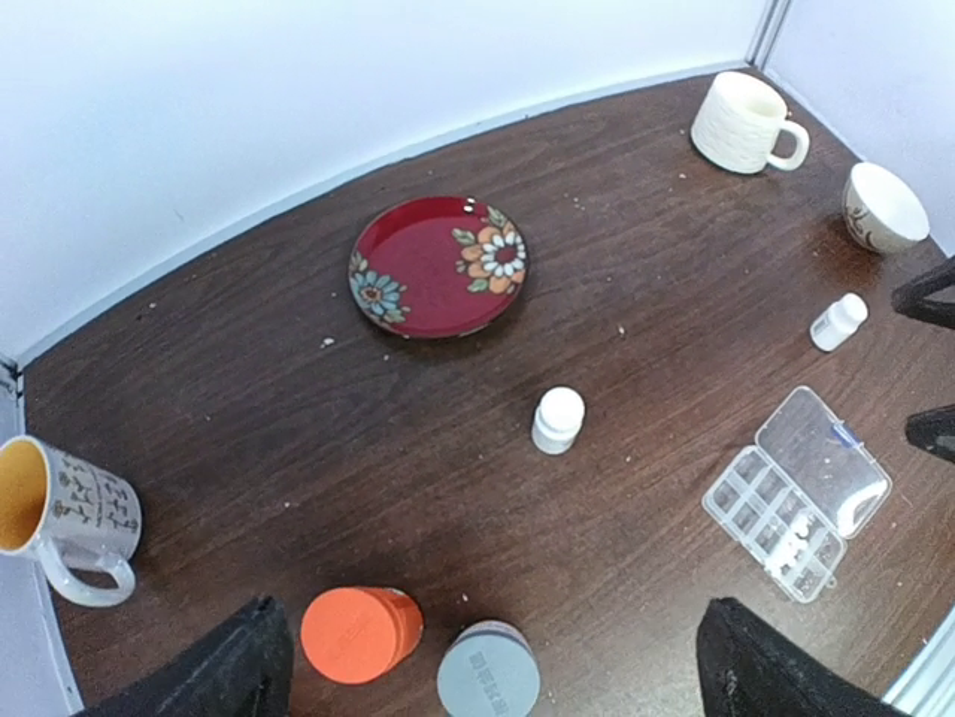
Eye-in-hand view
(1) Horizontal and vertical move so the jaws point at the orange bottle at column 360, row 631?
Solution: About 2.7 inches left and 5.0 inches down.
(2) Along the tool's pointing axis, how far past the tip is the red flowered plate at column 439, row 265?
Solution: 14.9 inches forward.
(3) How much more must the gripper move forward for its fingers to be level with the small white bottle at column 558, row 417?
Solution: 8.8 inches ahead.
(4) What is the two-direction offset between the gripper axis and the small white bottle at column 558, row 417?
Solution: The gripper should go 1.6 inches right and 2.9 inches down.
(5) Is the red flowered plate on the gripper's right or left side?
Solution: left
